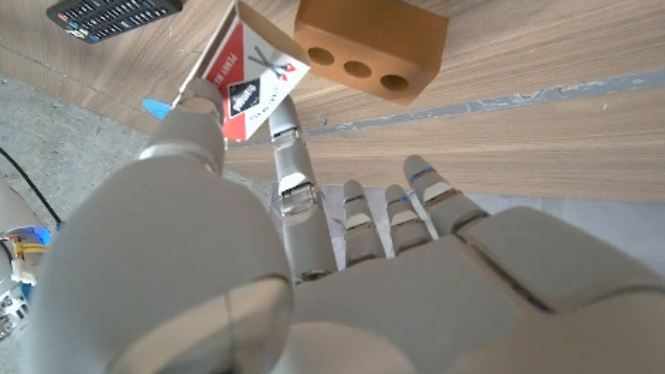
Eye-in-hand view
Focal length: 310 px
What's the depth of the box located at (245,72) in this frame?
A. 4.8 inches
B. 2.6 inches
A
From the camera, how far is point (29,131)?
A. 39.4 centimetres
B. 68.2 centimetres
B
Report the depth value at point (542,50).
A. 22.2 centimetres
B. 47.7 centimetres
A
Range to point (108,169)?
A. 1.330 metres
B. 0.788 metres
B
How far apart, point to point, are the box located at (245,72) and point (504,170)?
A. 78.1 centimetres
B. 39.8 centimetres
B
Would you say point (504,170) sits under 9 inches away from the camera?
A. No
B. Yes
A
